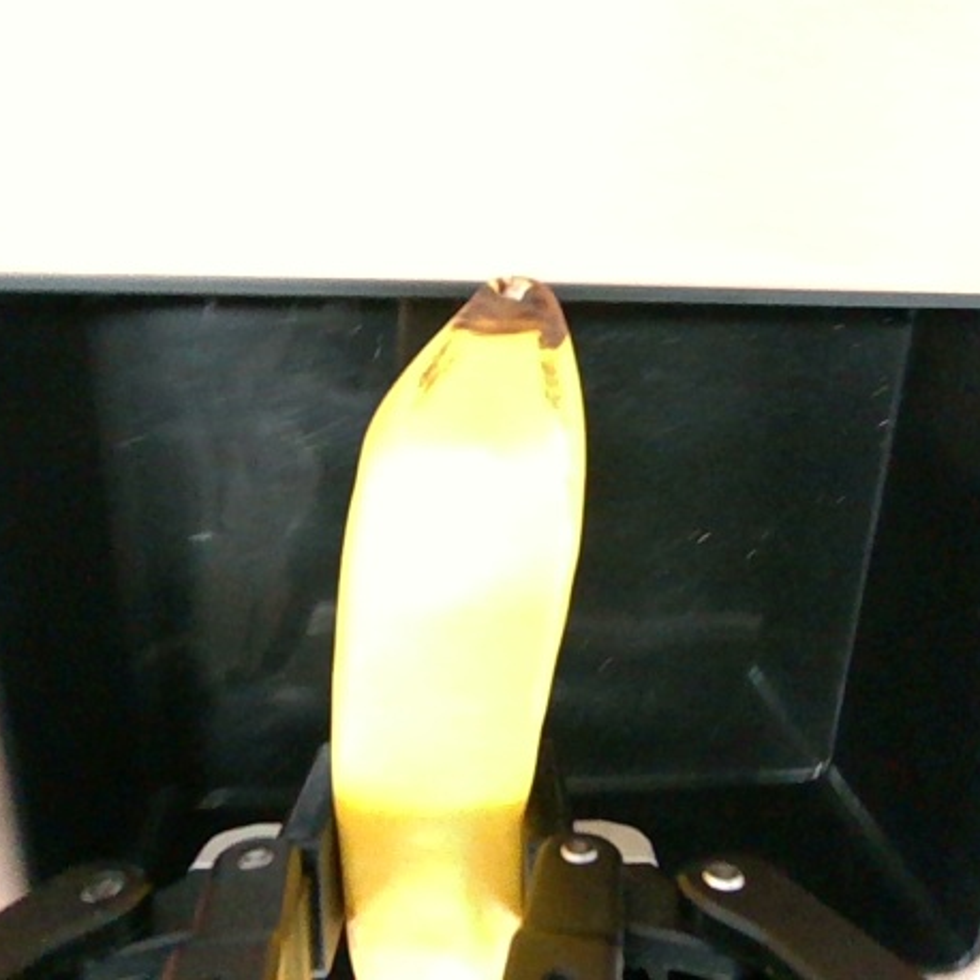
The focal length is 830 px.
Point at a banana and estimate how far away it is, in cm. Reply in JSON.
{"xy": [454, 660], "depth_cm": 12.3}
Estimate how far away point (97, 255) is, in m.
0.28
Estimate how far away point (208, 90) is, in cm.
27.0
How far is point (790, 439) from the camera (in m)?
0.33
